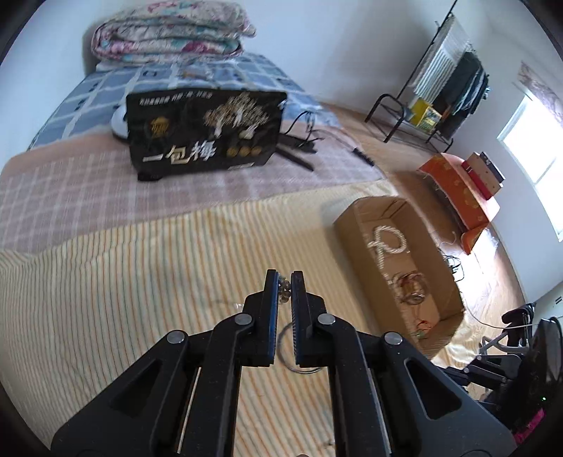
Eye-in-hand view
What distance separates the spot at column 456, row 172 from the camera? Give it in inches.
47.2 in

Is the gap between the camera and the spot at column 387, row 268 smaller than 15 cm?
No

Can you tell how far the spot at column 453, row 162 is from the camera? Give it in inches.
51.0 in

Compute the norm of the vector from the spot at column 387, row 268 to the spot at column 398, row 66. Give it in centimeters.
221.2 cm

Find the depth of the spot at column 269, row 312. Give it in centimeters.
8.6 cm

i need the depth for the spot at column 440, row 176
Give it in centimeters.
132.2 cm

